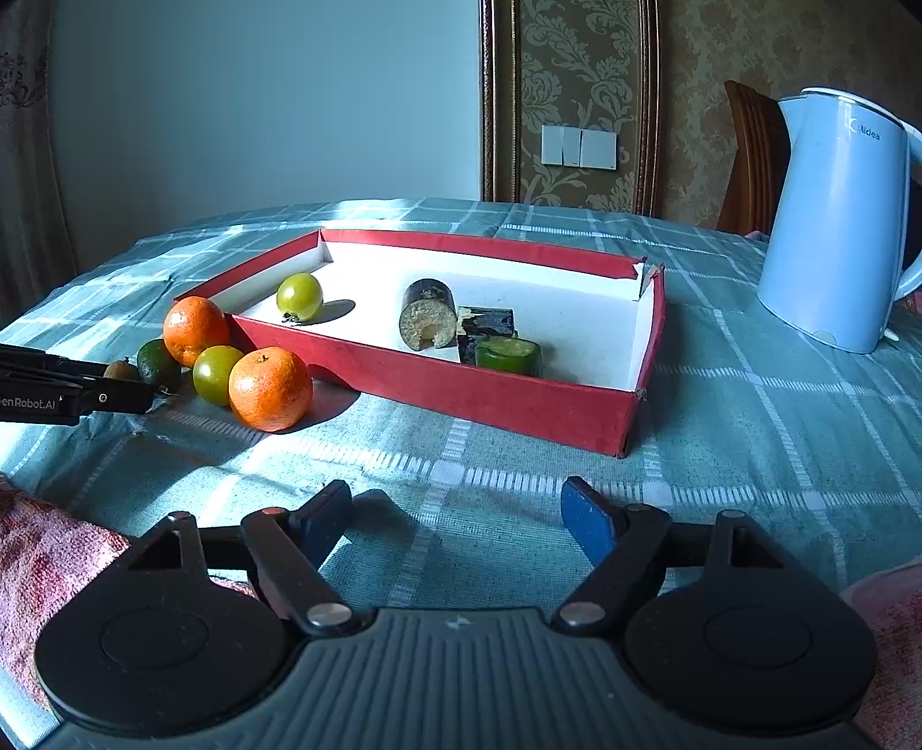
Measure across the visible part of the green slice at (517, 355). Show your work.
Physical size ≈ 3.1 cm
Edges: (475, 348), (541, 360)
Size in the image = √((541 − 475)² + (360 − 348)²) = 67 px
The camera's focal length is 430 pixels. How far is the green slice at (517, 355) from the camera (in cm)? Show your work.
Depth = focal length × physical size ÷ size in the image = 430 × 3.1 ÷ 67 = 19.9 cm
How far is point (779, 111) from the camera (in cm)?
71.8
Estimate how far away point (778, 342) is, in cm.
27.4
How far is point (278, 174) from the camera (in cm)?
86.9
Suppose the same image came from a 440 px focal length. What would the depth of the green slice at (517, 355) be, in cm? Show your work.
Depth = focal length × physical size ÷ size in the image = 440 × 3.1 ÷ 67 = 20.4 cm
